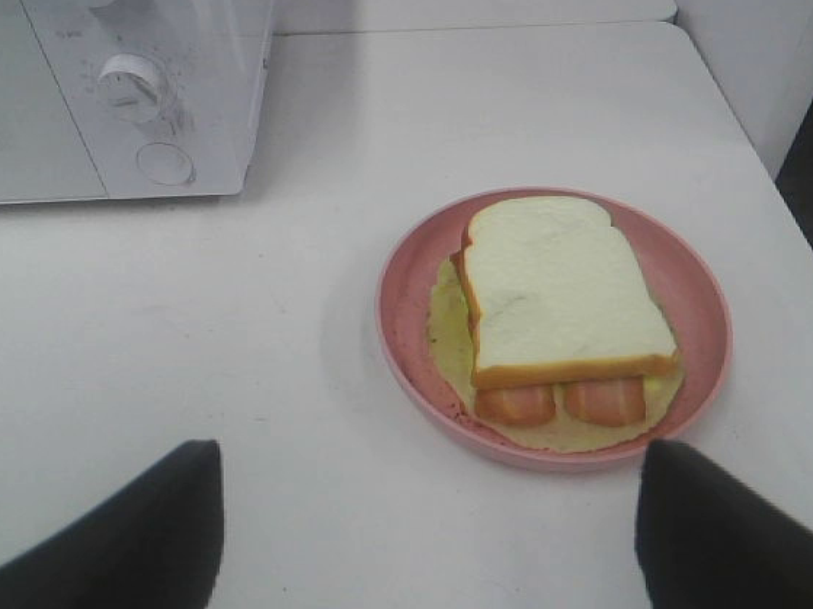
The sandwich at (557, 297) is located 30 cm from the end effector's fingertips.
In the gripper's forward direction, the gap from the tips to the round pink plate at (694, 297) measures 32 cm.
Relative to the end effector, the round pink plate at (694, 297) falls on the right.
